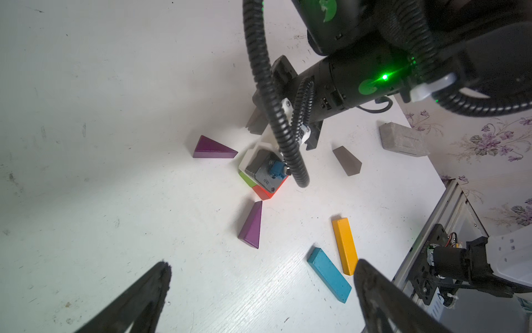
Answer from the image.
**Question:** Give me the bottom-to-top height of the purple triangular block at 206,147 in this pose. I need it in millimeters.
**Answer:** approximately 30 mm

